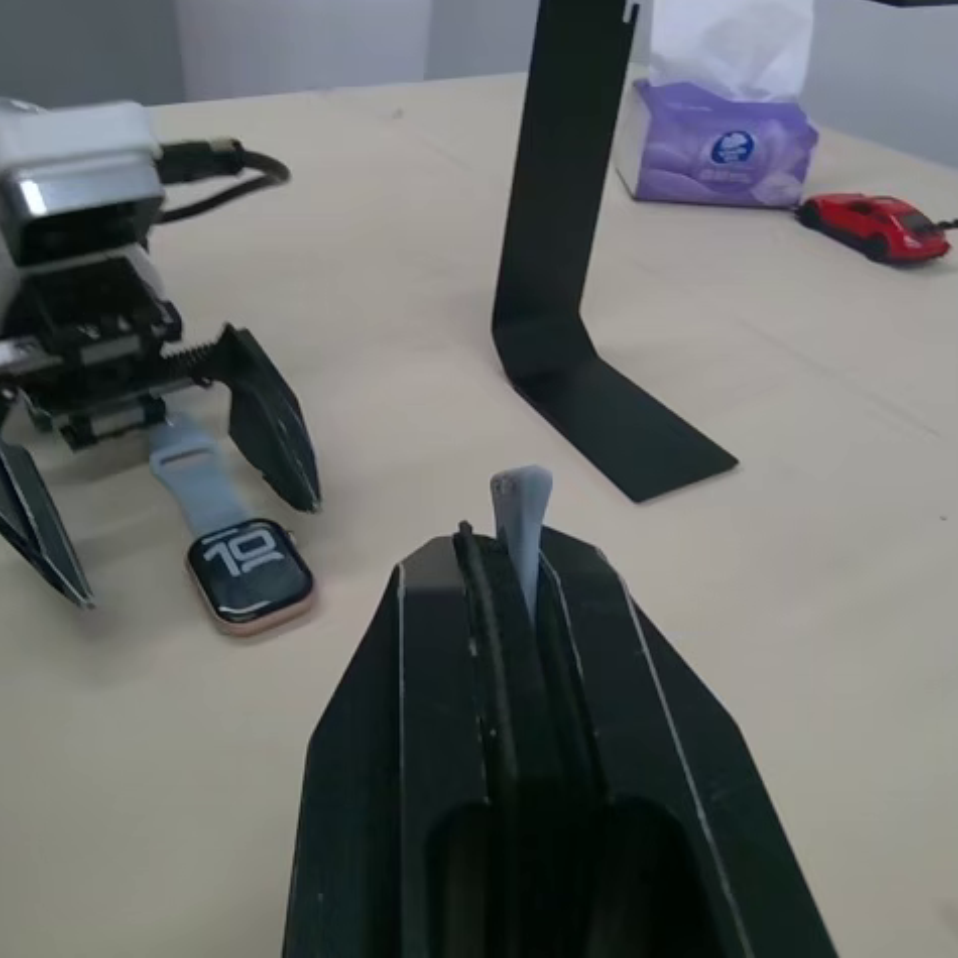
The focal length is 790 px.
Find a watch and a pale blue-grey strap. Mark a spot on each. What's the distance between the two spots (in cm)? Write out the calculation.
Watch: pixel (249, 569), depth ~ 25.4 cm
Pale blue-grey strap: pixel (186, 458), depth ~ 30.7 cm
Difference across the image ~ 5.0 cm
Depth difference = 30.7 - 25.4 = 5.3 cm
Distance = sqrt(difference across the image**2 + depth difference**2) = sqrt(5.0**2 + 5.3**2) = 7.3 cm
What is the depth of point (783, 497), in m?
0.312
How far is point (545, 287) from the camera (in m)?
0.356
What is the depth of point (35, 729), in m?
0.213
